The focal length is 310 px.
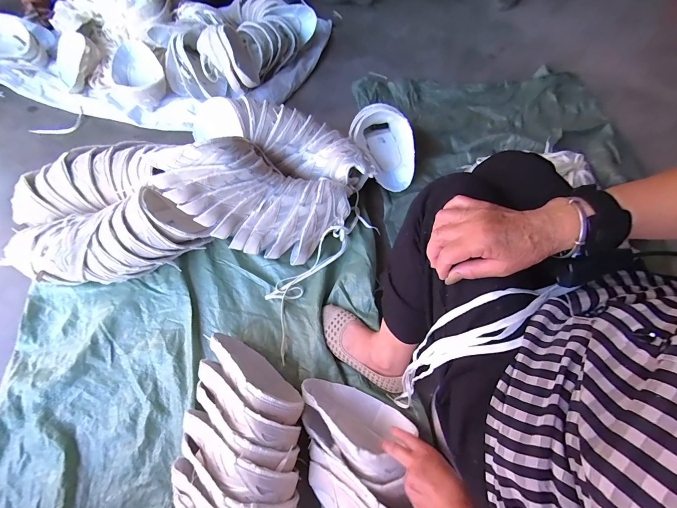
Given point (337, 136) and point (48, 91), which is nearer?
point (337, 136)

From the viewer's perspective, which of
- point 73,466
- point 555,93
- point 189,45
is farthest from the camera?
point 555,93

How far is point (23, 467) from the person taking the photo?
22.41 inches

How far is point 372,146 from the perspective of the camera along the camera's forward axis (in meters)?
0.956

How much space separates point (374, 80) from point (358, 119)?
0.359m

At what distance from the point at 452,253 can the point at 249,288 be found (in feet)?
1.803

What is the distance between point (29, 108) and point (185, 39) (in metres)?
0.579

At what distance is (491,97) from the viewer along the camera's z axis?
114.7 cm

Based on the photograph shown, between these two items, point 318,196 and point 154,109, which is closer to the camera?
point 318,196

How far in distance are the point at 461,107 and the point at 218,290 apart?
108.3cm

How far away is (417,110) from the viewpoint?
46.02 inches

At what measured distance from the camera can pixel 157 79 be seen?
1052mm

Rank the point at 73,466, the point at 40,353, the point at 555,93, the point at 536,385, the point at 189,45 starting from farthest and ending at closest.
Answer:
the point at 555,93, the point at 189,45, the point at 40,353, the point at 73,466, the point at 536,385

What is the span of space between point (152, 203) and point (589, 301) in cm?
81.1

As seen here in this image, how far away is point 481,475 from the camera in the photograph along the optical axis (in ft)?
1.008

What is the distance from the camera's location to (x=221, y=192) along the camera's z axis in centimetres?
66.0

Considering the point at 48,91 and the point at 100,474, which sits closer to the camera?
the point at 100,474

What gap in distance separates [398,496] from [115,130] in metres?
1.250

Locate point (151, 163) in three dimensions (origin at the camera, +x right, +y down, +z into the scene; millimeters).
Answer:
(-434, -211, 709)

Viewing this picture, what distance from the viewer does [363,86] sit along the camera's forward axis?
113.8 cm

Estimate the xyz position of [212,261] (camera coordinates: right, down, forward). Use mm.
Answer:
(-321, 20, 777)

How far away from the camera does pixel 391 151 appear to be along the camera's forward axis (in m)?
0.939

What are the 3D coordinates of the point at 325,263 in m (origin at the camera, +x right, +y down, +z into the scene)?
(-0.032, 0.025, 0.770)
